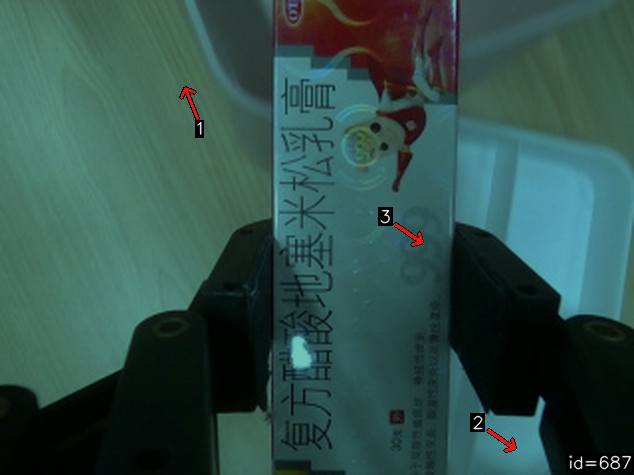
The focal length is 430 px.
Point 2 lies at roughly 11.0 inches from the camera.
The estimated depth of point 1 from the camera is 10.0 inches.
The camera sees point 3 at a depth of 3.3 inches.
